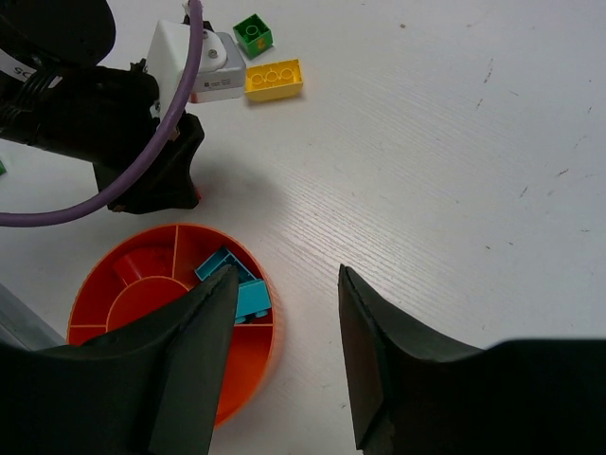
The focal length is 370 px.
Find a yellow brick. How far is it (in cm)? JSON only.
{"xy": [274, 80], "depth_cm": 38.9}
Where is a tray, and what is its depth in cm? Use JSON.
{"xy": [255, 365], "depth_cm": 26.7}
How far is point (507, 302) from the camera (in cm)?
33.2
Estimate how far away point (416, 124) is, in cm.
38.6
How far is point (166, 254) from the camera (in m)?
0.295
